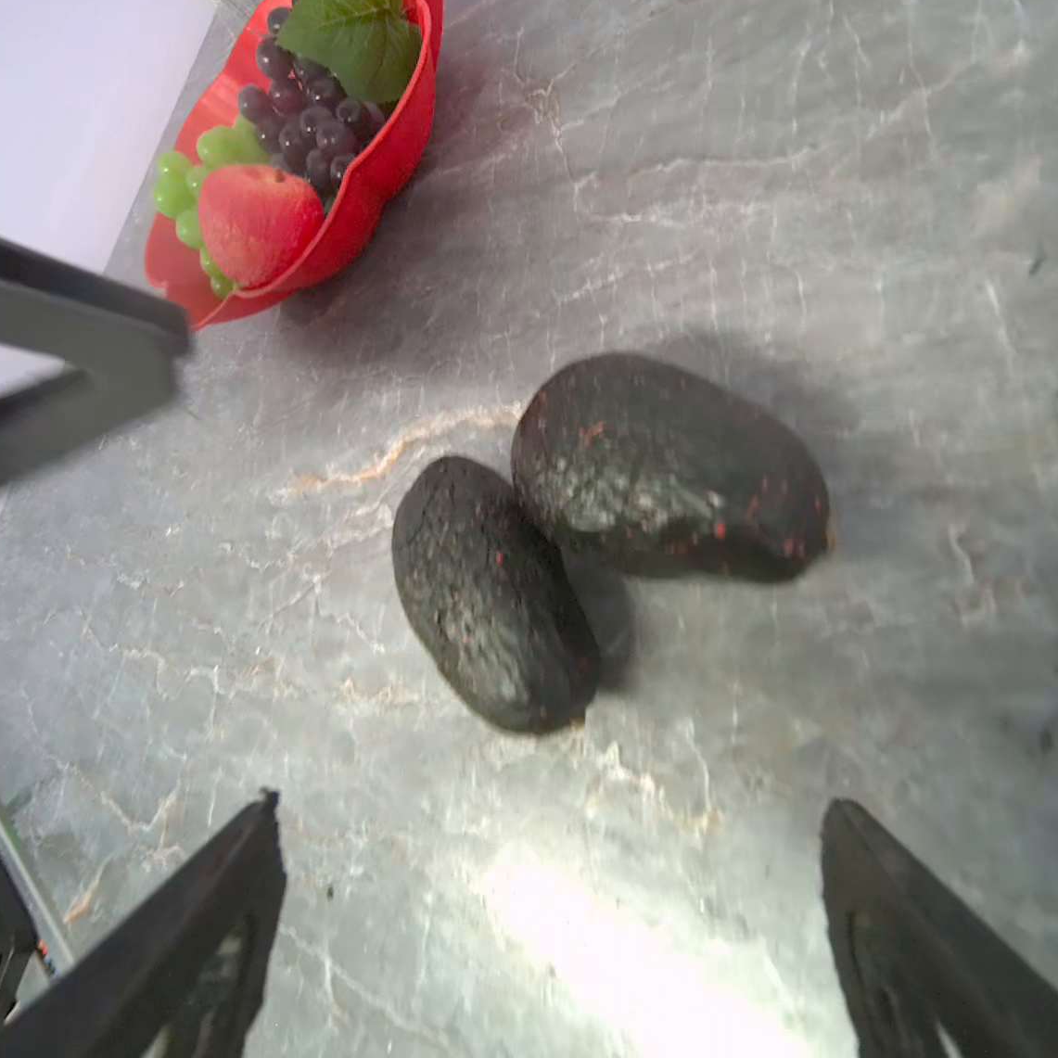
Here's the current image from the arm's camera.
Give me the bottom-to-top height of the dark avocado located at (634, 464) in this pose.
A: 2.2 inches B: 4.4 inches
A

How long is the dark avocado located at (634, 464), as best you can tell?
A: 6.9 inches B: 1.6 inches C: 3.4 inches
C

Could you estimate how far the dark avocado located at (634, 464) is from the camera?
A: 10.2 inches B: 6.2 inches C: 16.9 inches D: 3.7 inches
B

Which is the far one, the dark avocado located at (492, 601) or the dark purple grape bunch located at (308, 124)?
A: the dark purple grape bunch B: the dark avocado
A

